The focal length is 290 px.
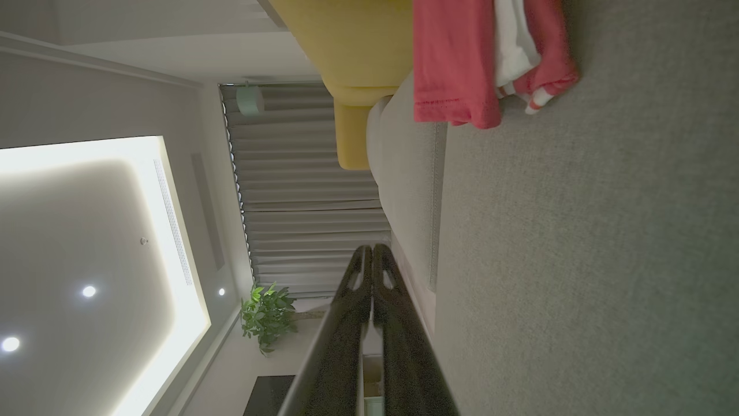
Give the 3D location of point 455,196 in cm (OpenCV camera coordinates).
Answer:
(9.4, -3.9, 31.5)

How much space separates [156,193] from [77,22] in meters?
1.622

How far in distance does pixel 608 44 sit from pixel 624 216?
7.6 centimetres

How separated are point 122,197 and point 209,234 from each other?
124.3 centimetres

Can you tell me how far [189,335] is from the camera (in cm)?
312.5

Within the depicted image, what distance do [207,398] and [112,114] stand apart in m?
2.620

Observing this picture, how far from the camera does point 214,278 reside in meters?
3.660

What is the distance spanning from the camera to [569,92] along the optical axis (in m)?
0.143

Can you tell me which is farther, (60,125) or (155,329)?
(155,329)

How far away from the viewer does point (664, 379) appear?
0.331 feet

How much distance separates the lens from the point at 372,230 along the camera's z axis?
3.949 m

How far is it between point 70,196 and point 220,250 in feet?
6.454

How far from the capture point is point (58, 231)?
1.834 meters

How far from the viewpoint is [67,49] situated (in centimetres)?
153.4

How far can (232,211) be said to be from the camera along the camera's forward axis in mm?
3769

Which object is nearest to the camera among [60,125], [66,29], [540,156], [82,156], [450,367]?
[540,156]

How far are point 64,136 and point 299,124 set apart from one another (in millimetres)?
2147

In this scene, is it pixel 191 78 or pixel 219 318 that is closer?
pixel 191 78

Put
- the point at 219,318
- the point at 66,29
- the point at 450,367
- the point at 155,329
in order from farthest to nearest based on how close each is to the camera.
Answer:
the point at 219,318 > the point at 155,329 > the point at 66,29 > the point at 450,367

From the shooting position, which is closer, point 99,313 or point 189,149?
point 99,313

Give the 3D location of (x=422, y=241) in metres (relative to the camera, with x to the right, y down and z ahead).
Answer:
(0.117, 0.023, 0.638)

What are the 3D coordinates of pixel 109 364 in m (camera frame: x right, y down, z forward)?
(-2.093, 1.078, 2.195)

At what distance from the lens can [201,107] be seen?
3.304 metres
